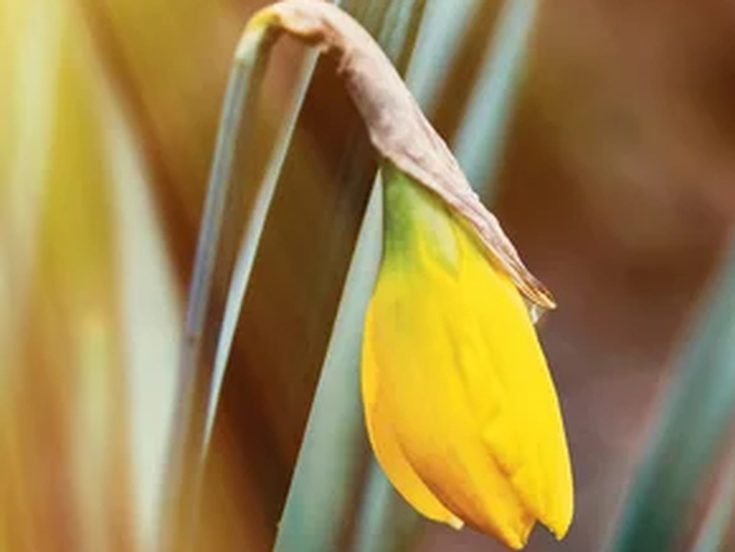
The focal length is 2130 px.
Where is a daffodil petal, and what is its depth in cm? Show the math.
Pixel: (391, 441)
Endpoints: (368, 310), (429, 520)
Size in the image = √((429 - 368)² + (520 - 310)²) = 219 px
Actual size ≈ 2.5 cm
Distance from the camera = focal length · actual size / size in the image = 2130 · 2.5 / 219 = 24.3 cm
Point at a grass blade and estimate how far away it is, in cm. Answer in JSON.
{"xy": [728, 363], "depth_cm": 31.0}
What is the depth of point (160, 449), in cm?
26.9
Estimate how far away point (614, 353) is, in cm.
30.1
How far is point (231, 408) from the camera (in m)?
0.259
